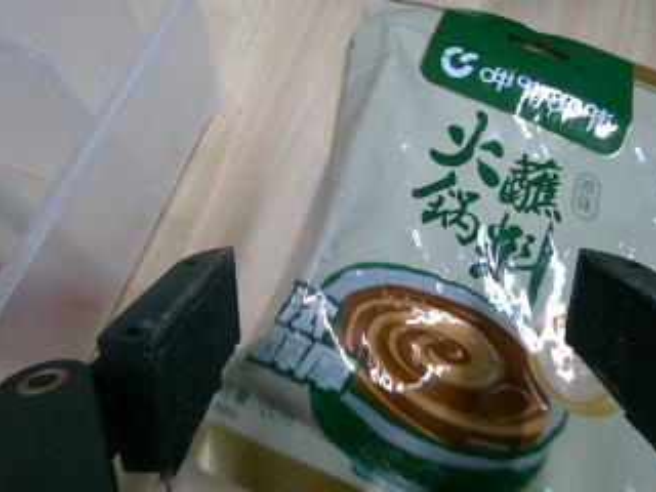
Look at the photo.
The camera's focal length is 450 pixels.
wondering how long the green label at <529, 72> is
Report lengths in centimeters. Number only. 7.5
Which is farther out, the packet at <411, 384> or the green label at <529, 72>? green label
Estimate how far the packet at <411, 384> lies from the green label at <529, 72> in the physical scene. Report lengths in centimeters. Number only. 11.2
